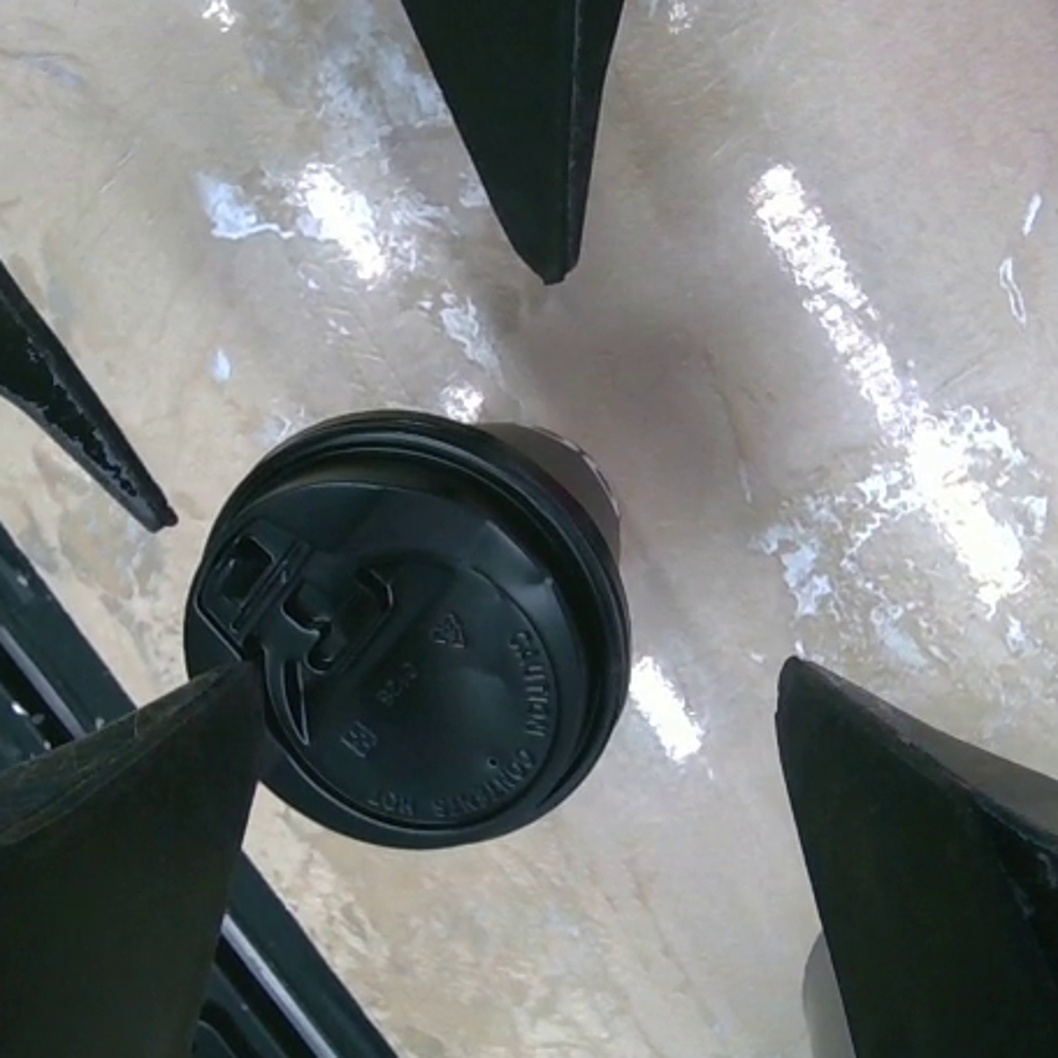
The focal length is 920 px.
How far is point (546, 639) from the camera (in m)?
0.16
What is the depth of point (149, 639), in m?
0.33
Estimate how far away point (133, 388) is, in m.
0.30
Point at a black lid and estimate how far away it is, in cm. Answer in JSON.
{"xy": [418, 585], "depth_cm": 16.4}
